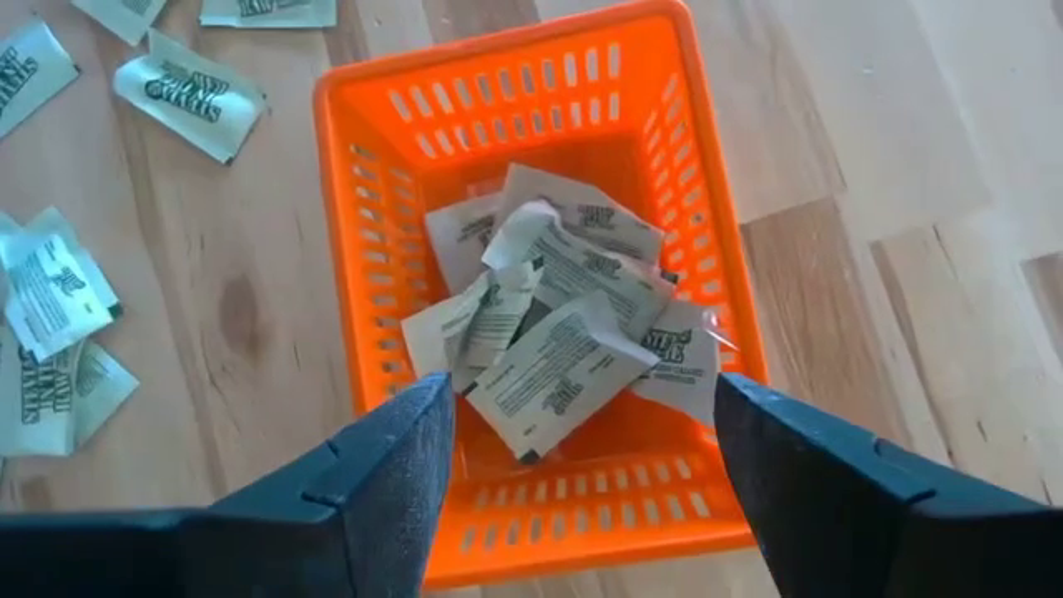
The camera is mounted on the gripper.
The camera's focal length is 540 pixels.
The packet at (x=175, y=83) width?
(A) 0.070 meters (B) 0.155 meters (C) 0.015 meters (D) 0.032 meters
D
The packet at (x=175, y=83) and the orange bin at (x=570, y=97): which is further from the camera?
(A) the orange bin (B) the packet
B
